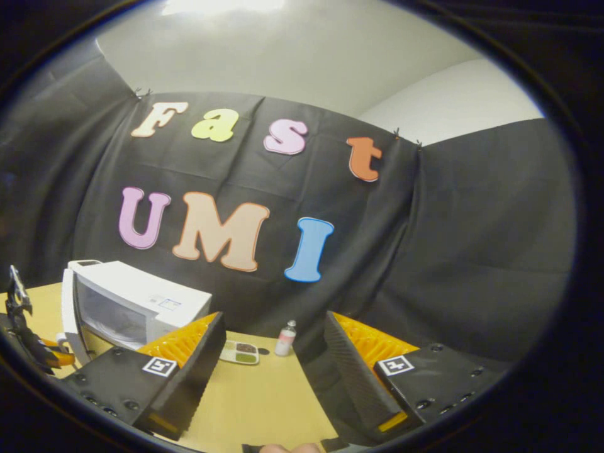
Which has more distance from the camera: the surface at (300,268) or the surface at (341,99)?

the surface at (341,99)

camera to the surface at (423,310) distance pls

605 mm

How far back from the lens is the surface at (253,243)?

810 mm

